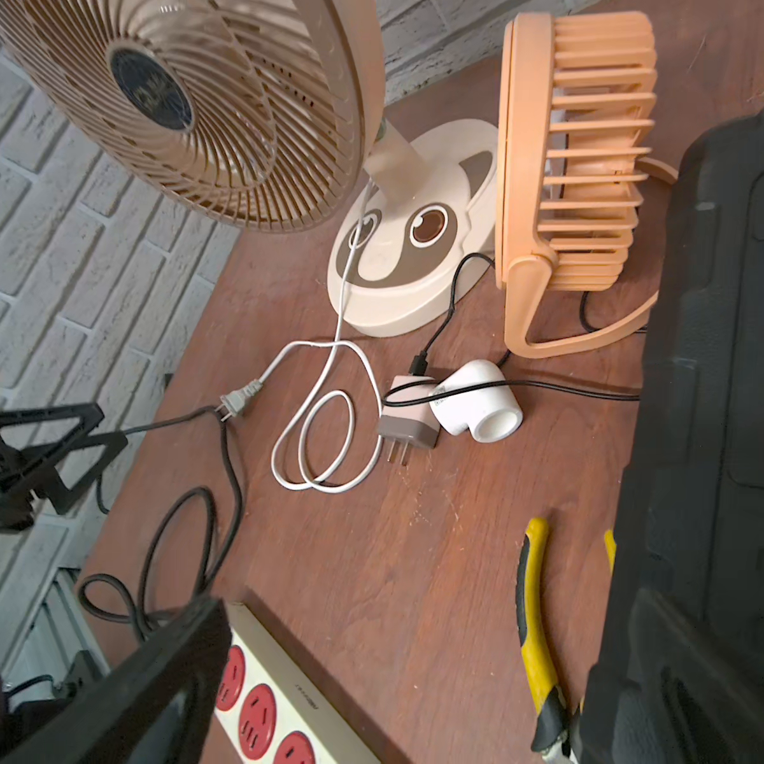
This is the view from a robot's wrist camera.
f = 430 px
Operator: If someone slid the power strip near (x=281, y=722) over to the plug near (x=408, y=425), would it travel up or down in the frame?
Robot: up
Operator: To reach the power strip near (x=281, y=722), does the plug near (x=408, y=425) need to go left or right, judging by the image?
Robot: left
